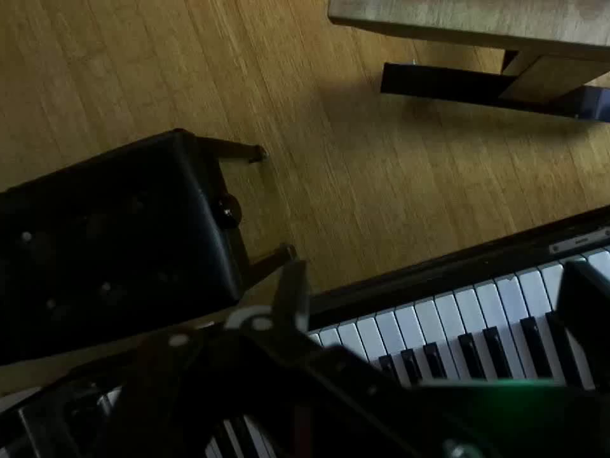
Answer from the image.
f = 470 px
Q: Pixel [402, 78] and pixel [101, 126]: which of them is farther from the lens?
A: pixel [101, 126]
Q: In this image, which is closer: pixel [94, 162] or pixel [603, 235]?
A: pixel [603, 235]
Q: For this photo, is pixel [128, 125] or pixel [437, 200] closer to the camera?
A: pixel [437, 200]
